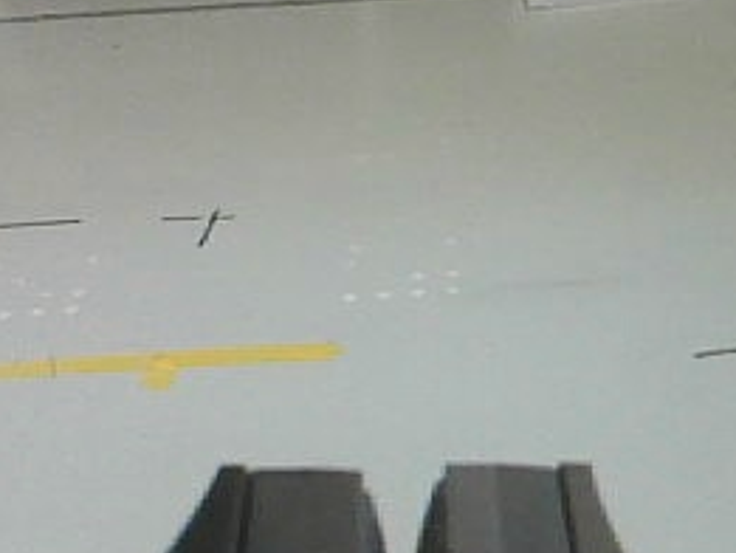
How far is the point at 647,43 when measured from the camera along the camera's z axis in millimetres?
2890

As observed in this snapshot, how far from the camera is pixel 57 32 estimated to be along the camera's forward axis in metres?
3.313

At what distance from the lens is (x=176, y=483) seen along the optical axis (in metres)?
1.764

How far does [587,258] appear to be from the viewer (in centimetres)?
214.3

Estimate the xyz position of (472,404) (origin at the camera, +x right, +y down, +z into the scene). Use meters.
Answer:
(0.138, 0.169, 1.845)

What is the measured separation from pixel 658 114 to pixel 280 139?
71.6cm

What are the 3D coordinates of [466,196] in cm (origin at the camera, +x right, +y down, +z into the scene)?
(16.8, -13.8, 236.9)

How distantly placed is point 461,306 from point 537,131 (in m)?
0.625

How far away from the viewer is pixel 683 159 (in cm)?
240.5

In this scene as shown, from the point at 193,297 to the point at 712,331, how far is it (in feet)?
2.575

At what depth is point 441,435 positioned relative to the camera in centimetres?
178.9

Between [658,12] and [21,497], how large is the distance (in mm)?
1883

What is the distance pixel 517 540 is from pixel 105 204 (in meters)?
2.418

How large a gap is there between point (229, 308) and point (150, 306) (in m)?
0.128

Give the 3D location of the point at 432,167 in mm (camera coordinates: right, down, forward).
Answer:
(116, -195, 2484)

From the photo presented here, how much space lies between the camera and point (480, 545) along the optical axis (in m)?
0.110

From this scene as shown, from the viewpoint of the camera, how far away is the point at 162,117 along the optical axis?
2.807 metres

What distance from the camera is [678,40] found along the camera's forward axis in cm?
289.0
